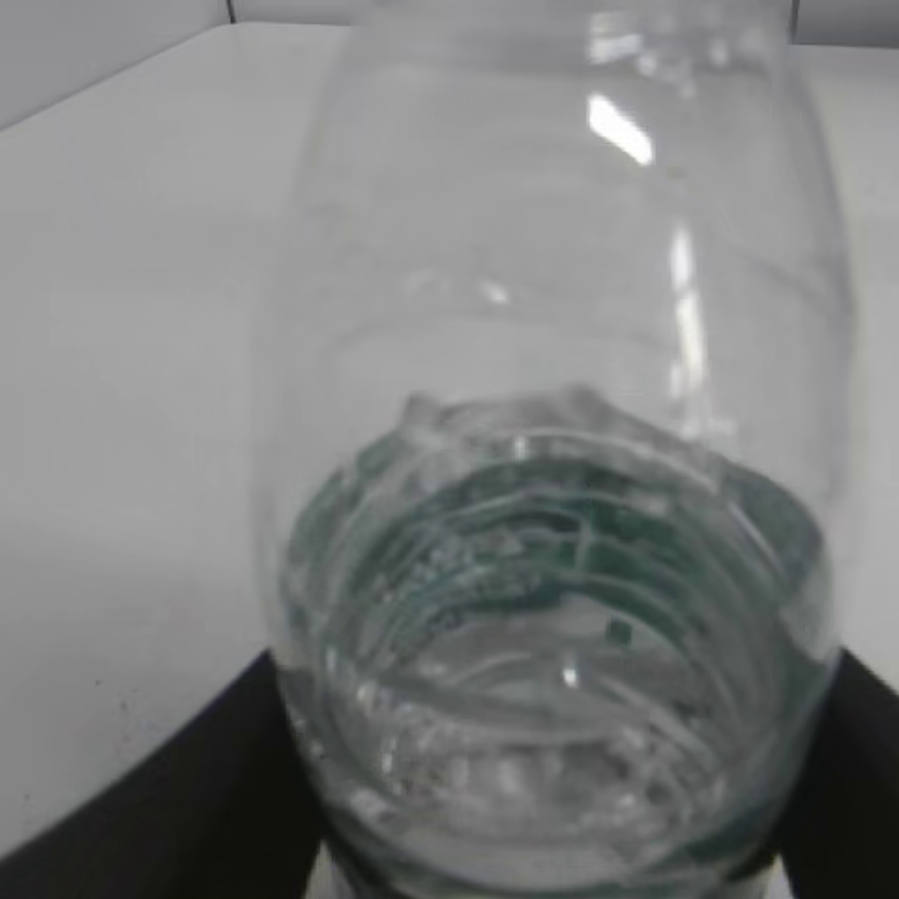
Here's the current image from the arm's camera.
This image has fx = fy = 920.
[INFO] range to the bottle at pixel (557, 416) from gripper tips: 16 cm.
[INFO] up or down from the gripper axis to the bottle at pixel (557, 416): Down.
